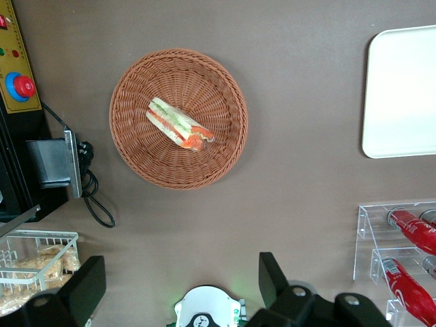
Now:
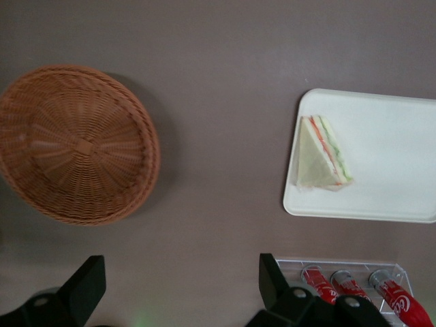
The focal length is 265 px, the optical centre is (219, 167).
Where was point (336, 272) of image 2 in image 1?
[425, 212]
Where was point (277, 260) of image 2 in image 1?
[362, 207]
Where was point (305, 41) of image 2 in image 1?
out of view
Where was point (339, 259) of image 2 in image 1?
[426, 198]
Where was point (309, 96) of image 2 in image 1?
[378, 39]
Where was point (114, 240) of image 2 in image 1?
[209, 204]
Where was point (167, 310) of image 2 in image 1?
hidden
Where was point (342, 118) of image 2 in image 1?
[414, 54]
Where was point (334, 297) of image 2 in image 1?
[431, 228]
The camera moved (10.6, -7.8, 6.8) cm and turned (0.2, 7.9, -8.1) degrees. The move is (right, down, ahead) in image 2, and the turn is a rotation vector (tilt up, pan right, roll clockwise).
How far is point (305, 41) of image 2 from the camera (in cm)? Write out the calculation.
Same point in image 1: out of view, so can't triangulate
Depth ≈ 48.4 cm
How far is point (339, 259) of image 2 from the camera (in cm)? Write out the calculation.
Same point in image 1: (426, 198)
Lens distortion: small
Corrected for the turn = (426, 198) rotated by (-0.2, -7.9, 8.1) degrees = (367, 220)
Disparity in y = 220 - 259 = -39 px
Pixels from centre = 220 - 167 = 53 px
Depth = (focal length * move down - pixels from centre * move ahead) / disparity = (265 * (-7.8) - 53 * 6.8) / (-39) = (-2067 - 360.4) / (-39) = -2427.4 / (-39) = 62.2 cm
